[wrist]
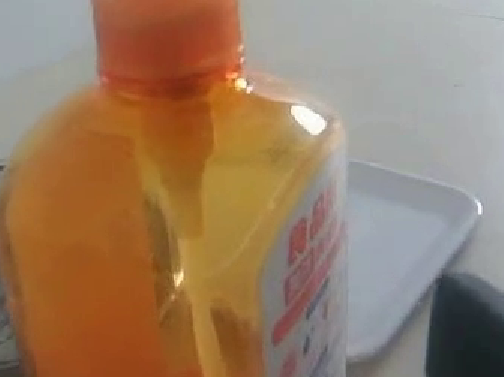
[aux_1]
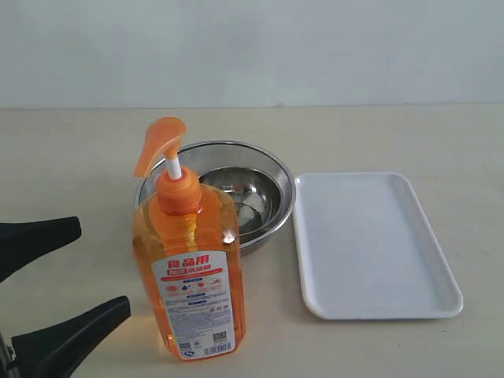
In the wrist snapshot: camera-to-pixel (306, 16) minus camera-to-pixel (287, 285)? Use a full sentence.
The extra depth of pixel (306, 16) over pixel (287, 285) is 670 mm.

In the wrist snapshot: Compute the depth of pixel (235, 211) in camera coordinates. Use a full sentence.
The estimated depth of pixel (235, 211) from the camera is 161 mm.

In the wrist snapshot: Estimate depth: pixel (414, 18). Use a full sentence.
Measured from the camera, pixel (414, 18) is 813 mm away.

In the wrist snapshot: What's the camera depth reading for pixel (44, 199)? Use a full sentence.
The distance between the camera and pixel (44, 199) comes out to 164 mm.

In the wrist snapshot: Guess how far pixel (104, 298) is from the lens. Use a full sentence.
By my estimate, pixel (104, 298) is 165 mm from the camera.

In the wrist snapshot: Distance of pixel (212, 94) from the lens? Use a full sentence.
Measured from the camera, pixel (212, 94) is 166 mm away.

